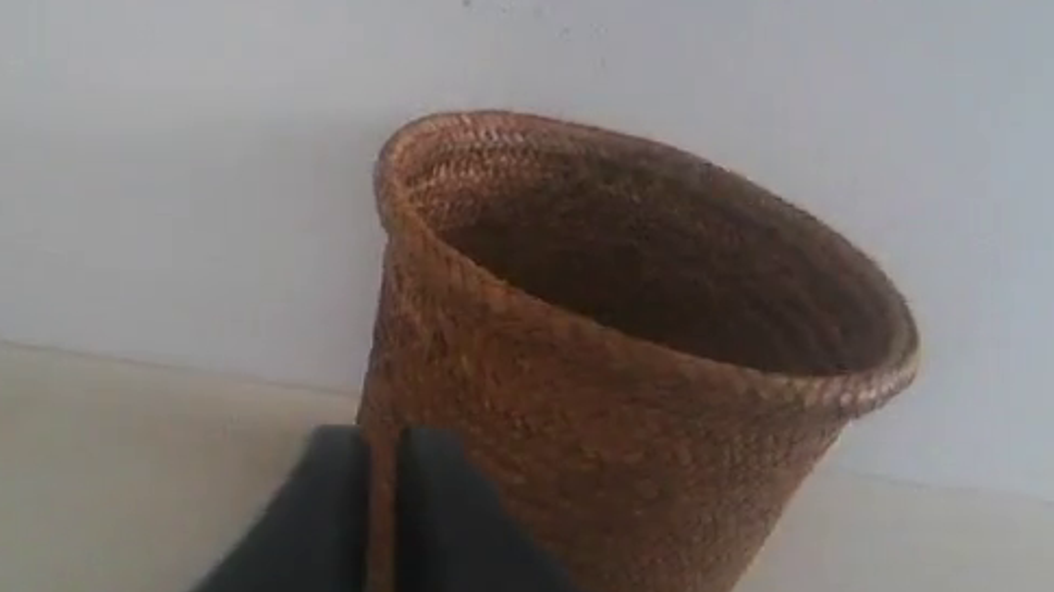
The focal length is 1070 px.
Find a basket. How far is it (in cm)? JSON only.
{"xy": [613, 399], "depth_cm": 41.7}
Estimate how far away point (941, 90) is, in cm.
63.9
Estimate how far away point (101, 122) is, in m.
0.61
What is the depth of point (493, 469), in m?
0.47
